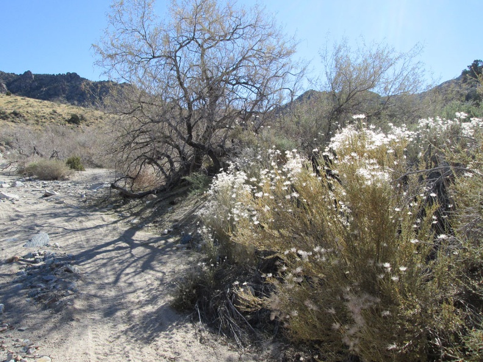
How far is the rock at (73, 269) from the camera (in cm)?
477.3
